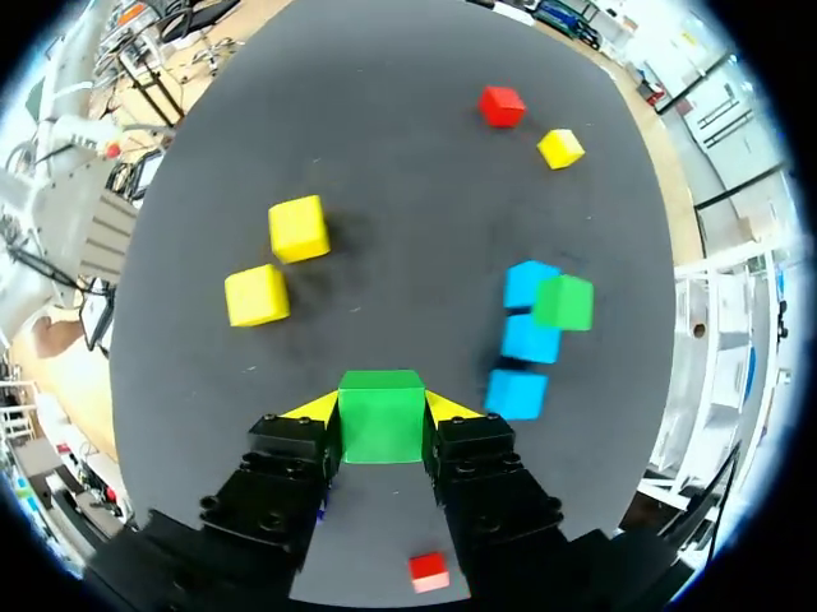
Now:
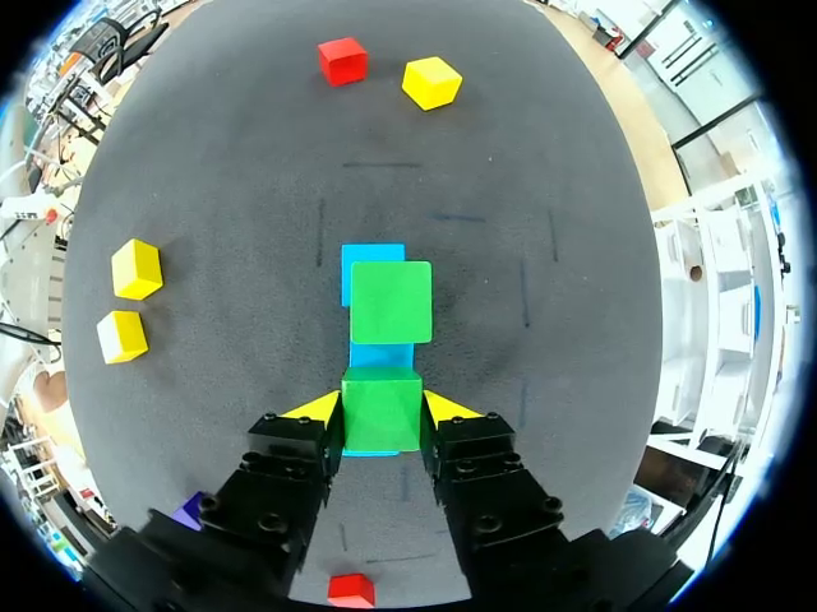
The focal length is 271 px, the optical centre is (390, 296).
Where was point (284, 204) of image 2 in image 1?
[458, 215]
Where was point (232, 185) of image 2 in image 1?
[409, 183]
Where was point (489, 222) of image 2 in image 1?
[585, 263]
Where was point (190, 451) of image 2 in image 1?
hidden
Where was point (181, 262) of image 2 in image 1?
[353, 236]
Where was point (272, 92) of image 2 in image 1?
[434, 110]
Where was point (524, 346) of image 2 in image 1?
[595, 353]
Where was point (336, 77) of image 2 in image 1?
[496, 120]
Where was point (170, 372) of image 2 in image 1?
[311, 343]
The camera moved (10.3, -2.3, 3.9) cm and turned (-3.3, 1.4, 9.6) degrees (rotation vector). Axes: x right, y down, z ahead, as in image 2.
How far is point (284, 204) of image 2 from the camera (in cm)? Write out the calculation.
In image 1: (458, 215)
Lens distortion: too large to triangulate
Estimated depth ≈ 15.4 cm
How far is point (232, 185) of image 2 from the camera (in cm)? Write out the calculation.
In image 1: (409, 183)
Lens distortion: too large to triangulate
Estimated depth ≈ 15.2 cm
